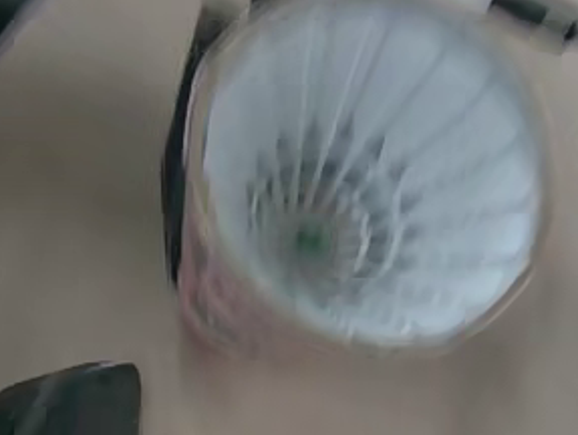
Query: What's the depth to point (198, 355) (centimeters)?
Result: about 26.2 centimeters
Query: In this picture, how far from the camera is point (355, 13) (centimeters)?
Result: about 16.5 centimeters
Query: Point (293, 83) closer than 30 centimeters to the lens?
Result: yes
